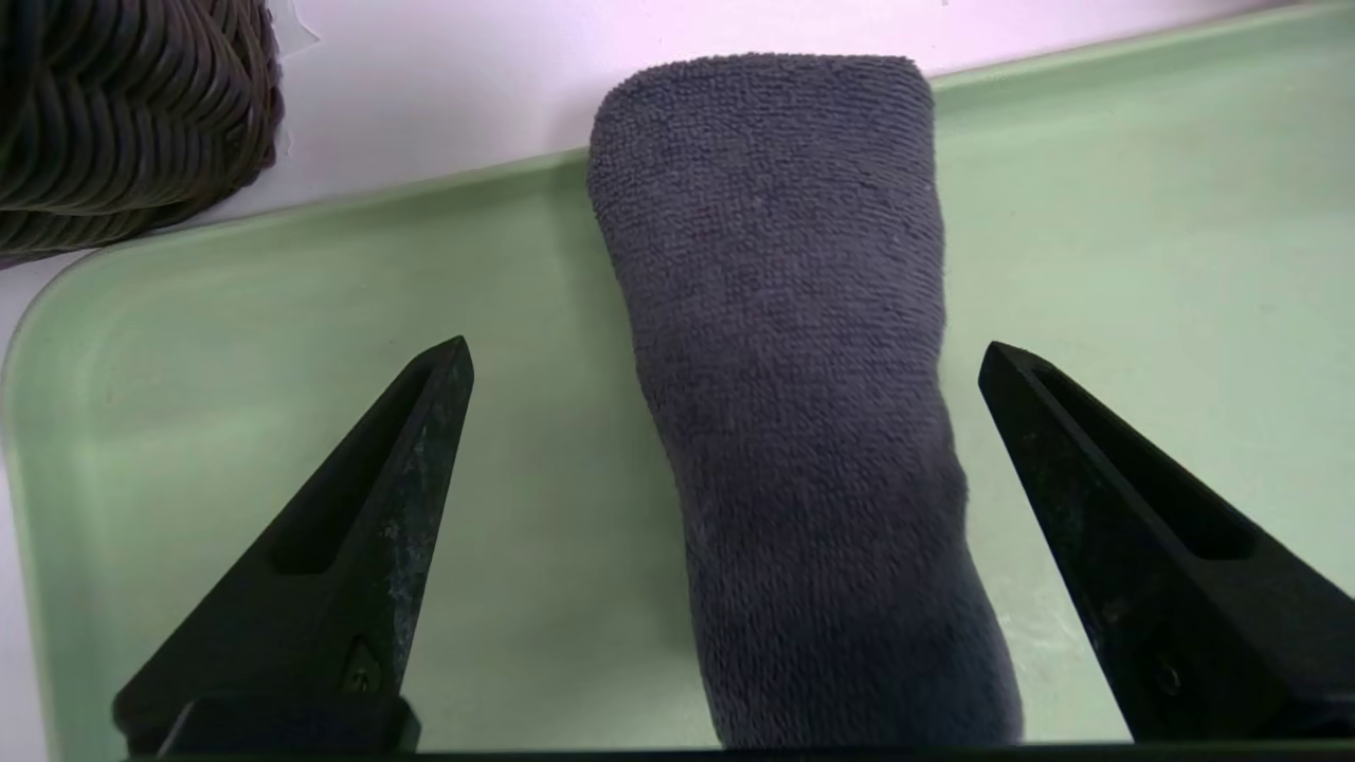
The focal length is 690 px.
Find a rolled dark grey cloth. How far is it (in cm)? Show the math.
Pixel: (789, 402)
Endpoints: (658, 430), (940, 388)
Apparent size = √((940 - 658)² + (430 - 388)²) = 285 px
Physical size ≈ 4.7 cm
Depth = focal length · physical size / apparent size = 690 · 4.7 / 285 = 11.4 cm
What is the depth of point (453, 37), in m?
0.162
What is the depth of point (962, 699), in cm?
10.6
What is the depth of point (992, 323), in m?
0.147
